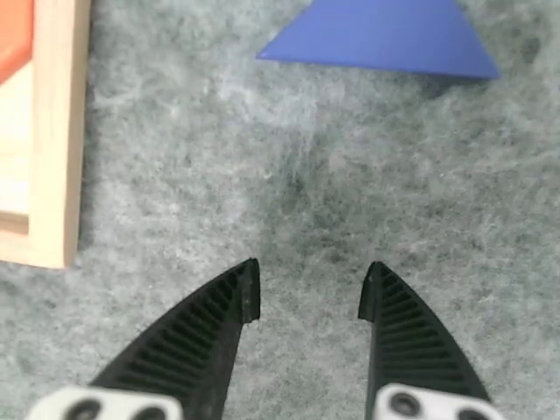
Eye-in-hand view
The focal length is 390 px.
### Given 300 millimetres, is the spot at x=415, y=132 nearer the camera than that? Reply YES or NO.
YES

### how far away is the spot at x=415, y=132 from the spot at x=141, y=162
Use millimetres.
about 84 millimetres

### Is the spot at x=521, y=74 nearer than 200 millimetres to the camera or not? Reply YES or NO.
YES

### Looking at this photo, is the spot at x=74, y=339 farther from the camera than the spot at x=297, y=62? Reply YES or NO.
YES

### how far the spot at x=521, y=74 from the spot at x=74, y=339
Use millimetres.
about 166 millimetres

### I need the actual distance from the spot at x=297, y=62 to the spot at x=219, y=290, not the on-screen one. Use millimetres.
about 68 millimetres

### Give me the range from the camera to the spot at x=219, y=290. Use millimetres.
about 108 millimetres

